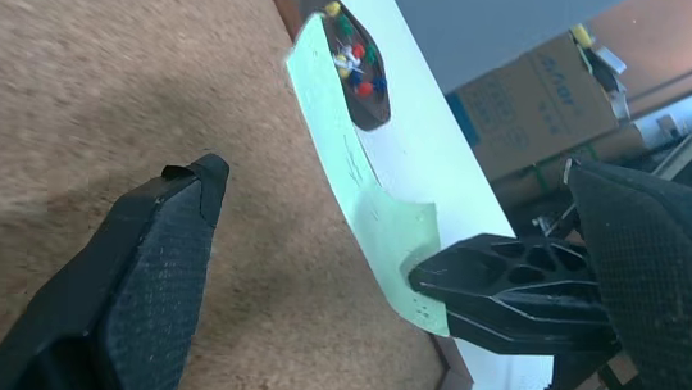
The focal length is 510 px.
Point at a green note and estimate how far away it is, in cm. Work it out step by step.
Position in the image: (396, 232)
Endpoints: (301, 34), (448, 328)
Size in the image = √((448 − 301)² + (328 − 34)²) = 329 px
Actual size ≈ 8.0 cm
Depth = focal length × actual size ÷ size in the image = 510 × 8.0 ÷ 329 = 12.4 cm
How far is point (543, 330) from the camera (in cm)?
12.0
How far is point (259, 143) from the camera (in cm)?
18.4
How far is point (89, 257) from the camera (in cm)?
6.5
